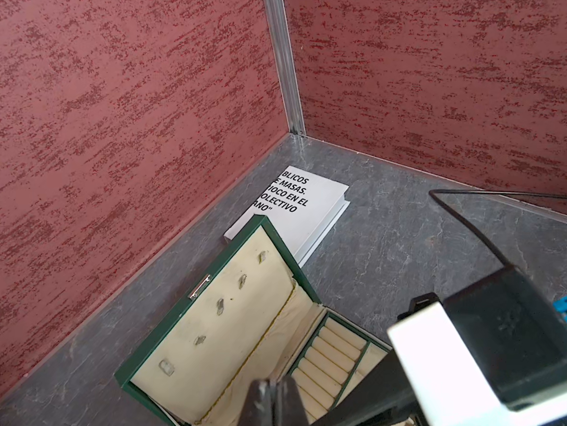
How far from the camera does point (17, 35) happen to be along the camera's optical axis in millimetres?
426

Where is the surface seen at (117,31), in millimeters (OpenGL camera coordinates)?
(-274, 280, -521)

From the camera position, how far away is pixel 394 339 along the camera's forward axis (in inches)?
4.34

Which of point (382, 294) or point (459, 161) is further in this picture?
point (459, 161)

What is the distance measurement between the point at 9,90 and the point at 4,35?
66 mm

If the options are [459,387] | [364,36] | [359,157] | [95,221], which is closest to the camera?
[459,387]

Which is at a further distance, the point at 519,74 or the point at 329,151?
the point at 329,151

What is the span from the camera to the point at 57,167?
20.45 inches

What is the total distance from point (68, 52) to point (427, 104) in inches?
25.48

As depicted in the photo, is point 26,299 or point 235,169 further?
point 235,169

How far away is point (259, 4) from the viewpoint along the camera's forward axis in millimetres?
725

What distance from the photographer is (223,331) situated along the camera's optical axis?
1.317 feet

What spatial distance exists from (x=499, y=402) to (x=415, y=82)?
669 mm

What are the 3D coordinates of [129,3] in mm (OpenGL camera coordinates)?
(-254, 323, -521)

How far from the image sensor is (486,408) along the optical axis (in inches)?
3.50

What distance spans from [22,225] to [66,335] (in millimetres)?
244

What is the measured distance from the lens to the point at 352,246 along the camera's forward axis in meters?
0.618

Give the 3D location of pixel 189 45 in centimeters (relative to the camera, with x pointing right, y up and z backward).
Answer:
(-18.6, 30.7, -62.8)

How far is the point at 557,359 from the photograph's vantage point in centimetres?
8.4

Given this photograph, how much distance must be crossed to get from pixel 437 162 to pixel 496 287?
0.705 m

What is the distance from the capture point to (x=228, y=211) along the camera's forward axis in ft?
2.449

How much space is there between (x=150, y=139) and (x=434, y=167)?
619 mm

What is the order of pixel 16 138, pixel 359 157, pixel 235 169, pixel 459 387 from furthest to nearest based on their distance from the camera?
1. pixel 235 169
2. pixel 359 157
3. pixel 16 138
4. pixel 459 387
